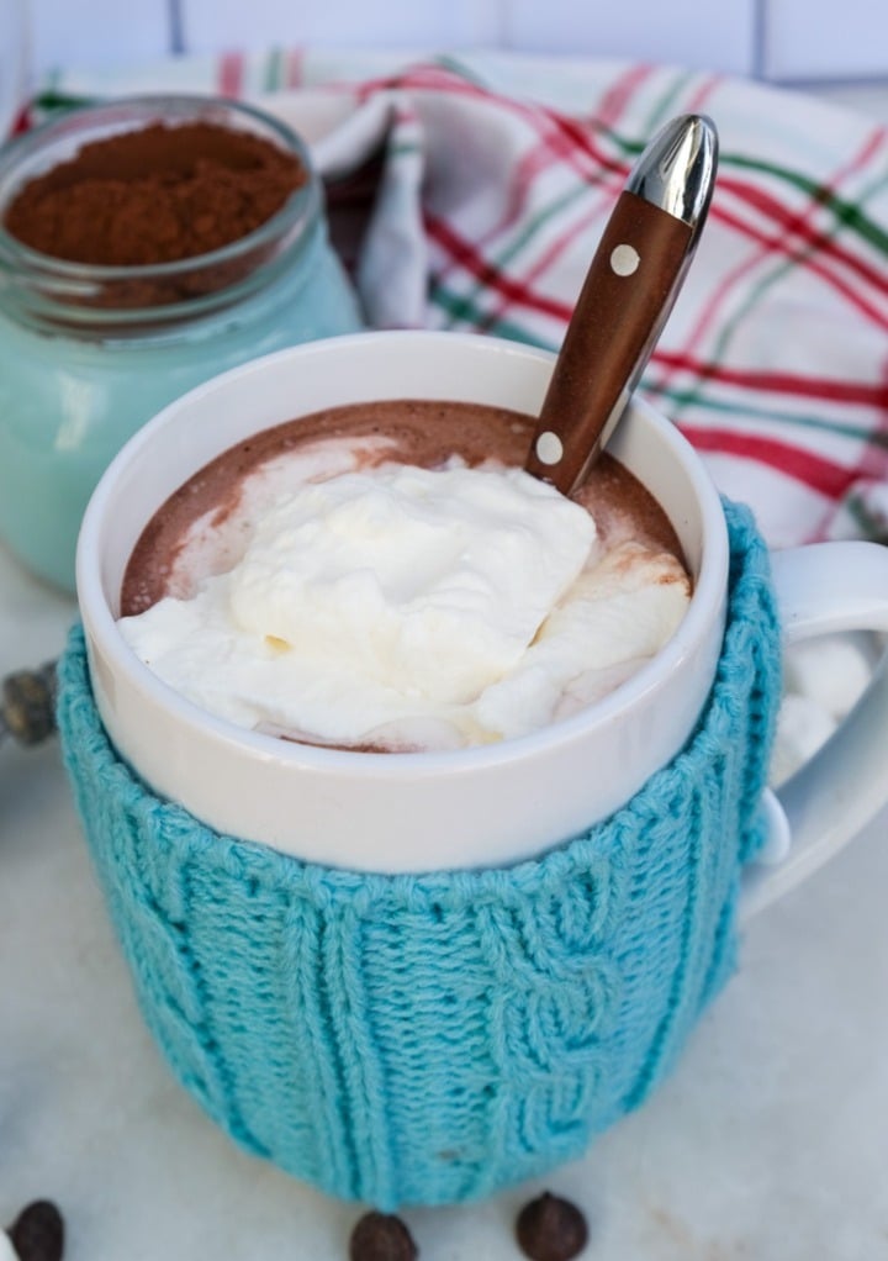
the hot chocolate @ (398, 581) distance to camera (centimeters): 35.4
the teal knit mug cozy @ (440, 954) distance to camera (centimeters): 33.6
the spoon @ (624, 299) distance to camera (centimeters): 36.0
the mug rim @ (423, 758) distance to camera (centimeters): 32.2
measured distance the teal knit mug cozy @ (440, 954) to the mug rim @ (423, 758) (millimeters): 31
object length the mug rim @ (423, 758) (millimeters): 89
